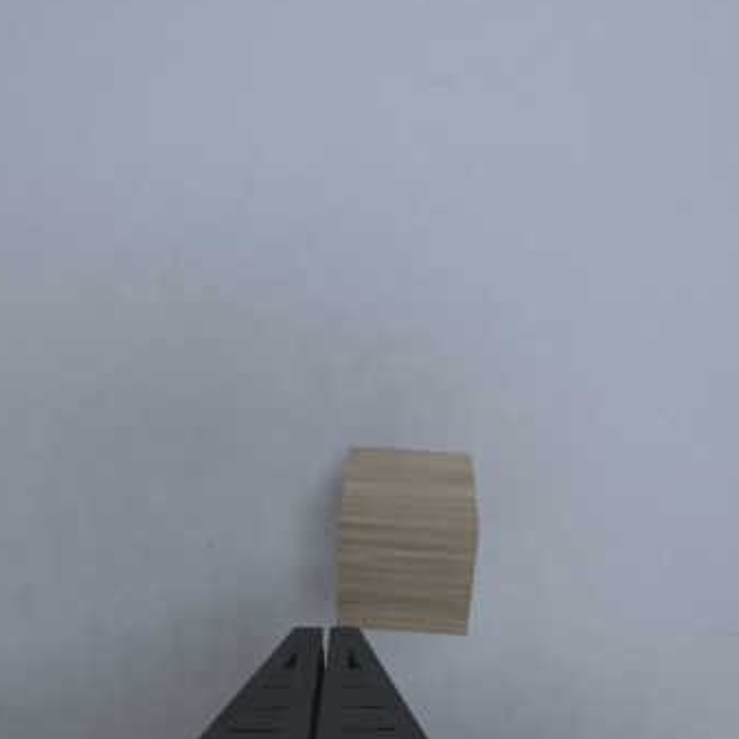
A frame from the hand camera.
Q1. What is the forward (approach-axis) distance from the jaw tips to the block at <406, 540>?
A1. Roughly 0.017m

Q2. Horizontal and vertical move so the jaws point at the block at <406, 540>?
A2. 0.013m to the right / 0.008m up

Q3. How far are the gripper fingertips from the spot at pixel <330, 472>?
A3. Roughly 0.042m

